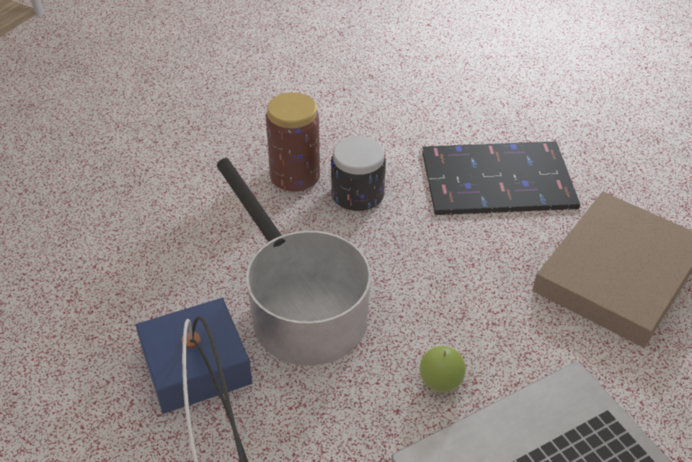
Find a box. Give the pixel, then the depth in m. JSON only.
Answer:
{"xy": [619, 268], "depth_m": 1.267}

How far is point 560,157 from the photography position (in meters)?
1.488

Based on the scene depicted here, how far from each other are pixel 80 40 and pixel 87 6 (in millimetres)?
133

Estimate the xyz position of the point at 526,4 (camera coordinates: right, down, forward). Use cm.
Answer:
(39.1, -48.9, 186.9)

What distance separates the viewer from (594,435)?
1.096 metres

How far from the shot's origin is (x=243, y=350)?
1.136 meters

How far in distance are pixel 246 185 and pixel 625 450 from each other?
2.086 ft

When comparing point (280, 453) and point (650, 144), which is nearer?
point (280, 453)

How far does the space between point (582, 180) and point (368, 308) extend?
46.3 centimetres

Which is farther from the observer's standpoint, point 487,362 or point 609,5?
point 609,5

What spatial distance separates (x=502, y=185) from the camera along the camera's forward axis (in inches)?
56.51

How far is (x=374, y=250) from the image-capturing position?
4.404ft

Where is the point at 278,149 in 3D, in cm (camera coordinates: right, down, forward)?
(-10.7, -13.0, 137.4)

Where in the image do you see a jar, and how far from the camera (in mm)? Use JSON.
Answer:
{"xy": [293, 141], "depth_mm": 1356}

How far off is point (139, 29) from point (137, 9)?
0.085 m

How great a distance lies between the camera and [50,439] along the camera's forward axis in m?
1.102

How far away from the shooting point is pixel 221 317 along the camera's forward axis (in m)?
1.175

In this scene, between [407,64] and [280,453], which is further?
[407,64]

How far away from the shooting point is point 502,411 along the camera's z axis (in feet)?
3.681
